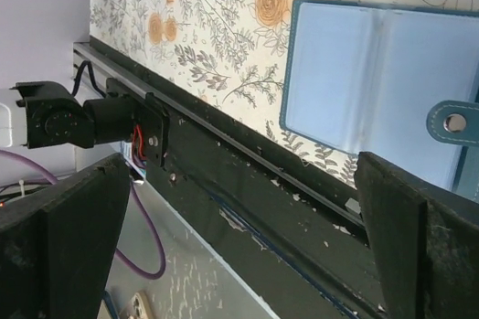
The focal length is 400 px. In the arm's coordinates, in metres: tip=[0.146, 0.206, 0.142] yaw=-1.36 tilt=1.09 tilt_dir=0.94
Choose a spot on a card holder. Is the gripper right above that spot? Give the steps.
Card holder: pixel (393, 78)
Where the gripper would land: (415, 120)
Gap right in the picture ≈ -0.016 m
Gap up in the picture ≈ 0.024 m
Picture right, in the arm's axes = (cos(yaw), sin(yaw)) = (cos(-1.36), sin(-1.36)) = (0.209, -0.978)
Picture up, in the arm's axes = (-sin(yaw), cos(yaw)) = (0.978, 0.209)
Move = gap right · picture right + gap up · picture up = -0.016 · (0.209, -0.978) + 0.024 · (0.978, 0.209) = (0.020, 0.021) m
Goal = tip + move = (0.146, 0.206) + (0.020, 0.021) = (0.166, 0.227) m
Length of the move = √(0.020² + 0.021²) = 0.029 m
Lined up (within 0.02 m)? 0.029 ≥ 0.02, so no
